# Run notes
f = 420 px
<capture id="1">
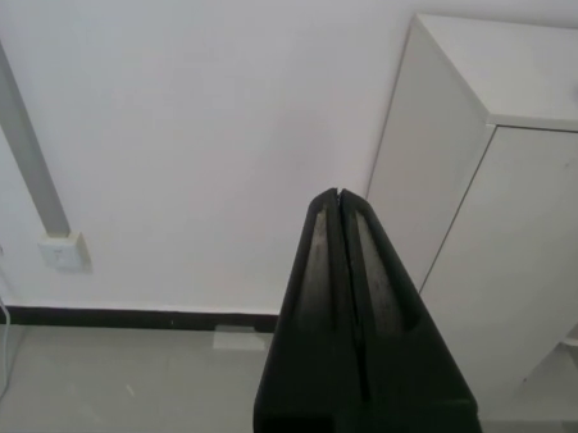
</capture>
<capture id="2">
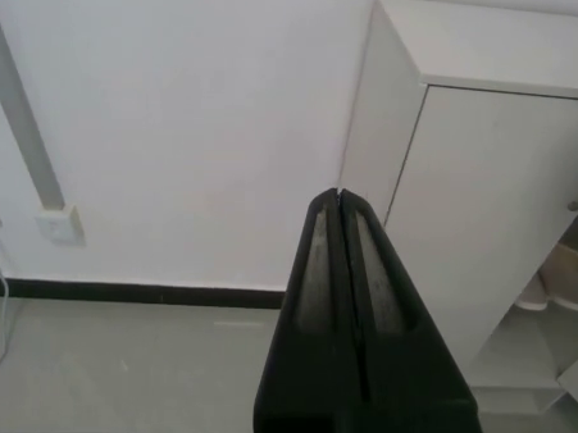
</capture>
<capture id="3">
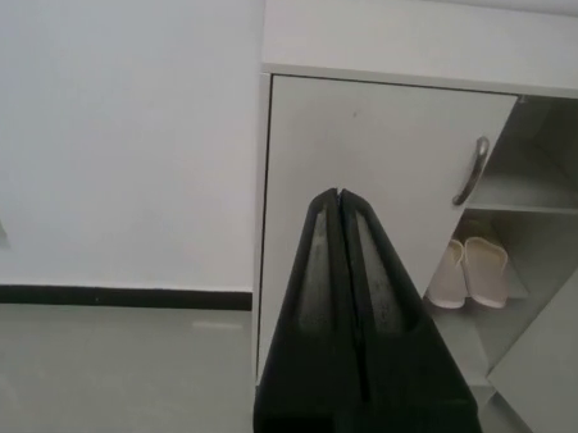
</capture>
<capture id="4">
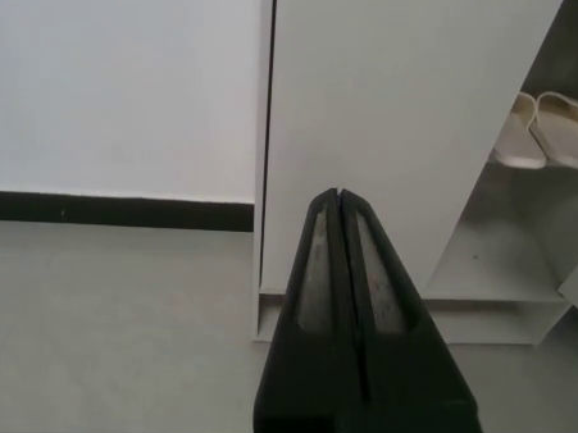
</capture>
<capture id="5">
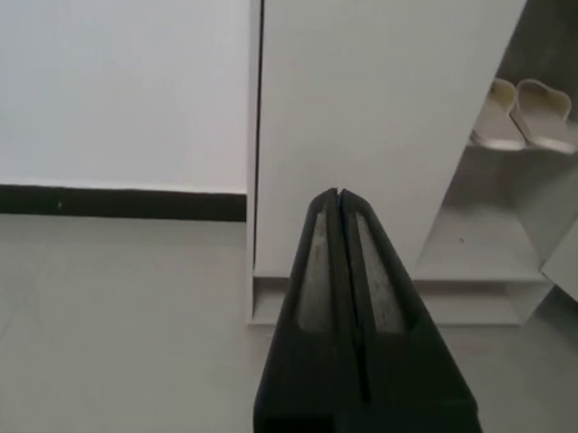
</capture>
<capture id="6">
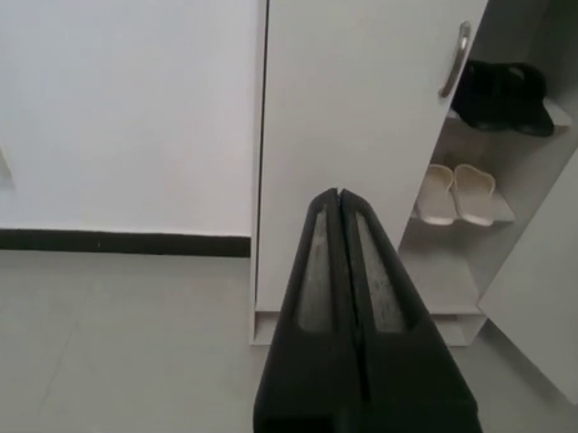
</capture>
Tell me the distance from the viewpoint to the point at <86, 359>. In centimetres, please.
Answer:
94.4 cm
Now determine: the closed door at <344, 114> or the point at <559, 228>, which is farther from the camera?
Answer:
The point at <559, 228>
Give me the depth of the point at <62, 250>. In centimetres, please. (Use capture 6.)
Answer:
113.6 cm
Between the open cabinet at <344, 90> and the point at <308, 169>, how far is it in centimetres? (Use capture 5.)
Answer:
11.0 cm
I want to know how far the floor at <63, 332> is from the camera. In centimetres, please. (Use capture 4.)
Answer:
73.6 cm
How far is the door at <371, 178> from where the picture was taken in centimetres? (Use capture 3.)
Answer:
48.7 cm
